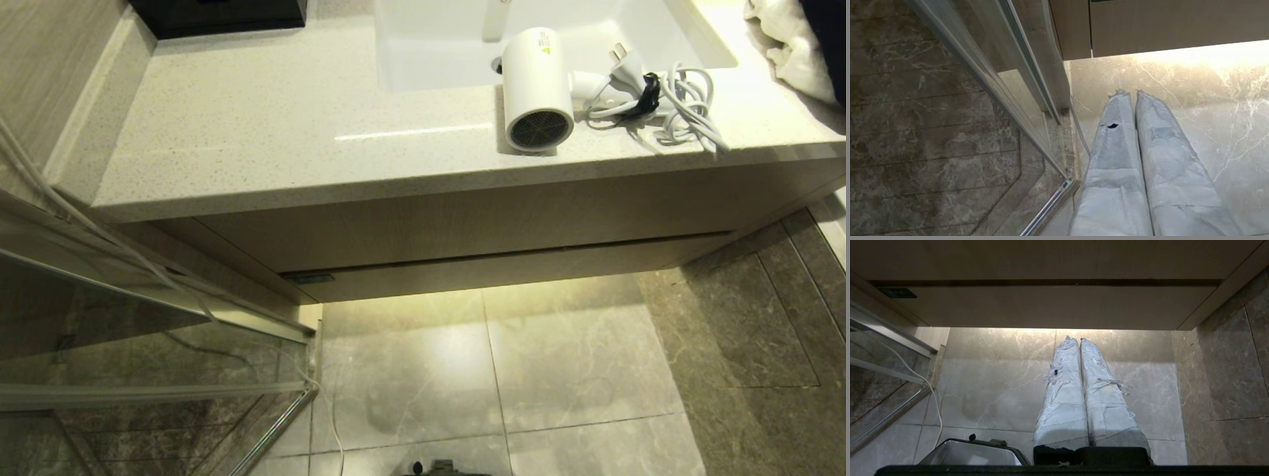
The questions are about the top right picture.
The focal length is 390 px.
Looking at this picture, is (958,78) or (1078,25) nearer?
(1078,25)

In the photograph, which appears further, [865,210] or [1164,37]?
[865,210]

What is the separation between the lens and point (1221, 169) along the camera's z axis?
0.870 meters

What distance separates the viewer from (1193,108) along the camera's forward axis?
91.6 cm

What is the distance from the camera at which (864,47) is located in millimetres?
1019

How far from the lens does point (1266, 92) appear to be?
90.8cm

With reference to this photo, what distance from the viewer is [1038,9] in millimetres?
502

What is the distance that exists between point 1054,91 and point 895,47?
18.69 inches

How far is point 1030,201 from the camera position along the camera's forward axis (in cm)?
86.8

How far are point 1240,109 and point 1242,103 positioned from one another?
1.7cm

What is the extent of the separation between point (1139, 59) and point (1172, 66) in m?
0.085

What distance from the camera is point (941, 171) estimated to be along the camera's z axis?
911 mm

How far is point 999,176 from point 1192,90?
19.64 inches

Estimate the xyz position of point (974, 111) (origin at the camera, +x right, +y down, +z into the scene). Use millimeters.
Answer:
(-197, -12, 945)

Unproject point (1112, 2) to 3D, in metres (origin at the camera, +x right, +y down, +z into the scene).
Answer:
(0.080, -0.171, 0.582)

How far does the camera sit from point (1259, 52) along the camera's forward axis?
0.936 metres

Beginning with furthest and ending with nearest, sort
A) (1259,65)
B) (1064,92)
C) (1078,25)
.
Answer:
(1259,65) > (1064,92) > (1078,25)

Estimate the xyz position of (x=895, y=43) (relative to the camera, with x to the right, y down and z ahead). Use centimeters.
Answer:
(-40.1, -18.2, 101.3)

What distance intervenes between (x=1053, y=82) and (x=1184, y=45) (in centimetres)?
26.8

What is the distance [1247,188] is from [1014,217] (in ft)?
1.731

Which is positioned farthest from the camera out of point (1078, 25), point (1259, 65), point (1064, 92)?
point (1259, 65)

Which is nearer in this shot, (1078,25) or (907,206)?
(1078,25)

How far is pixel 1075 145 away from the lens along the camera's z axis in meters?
0.903
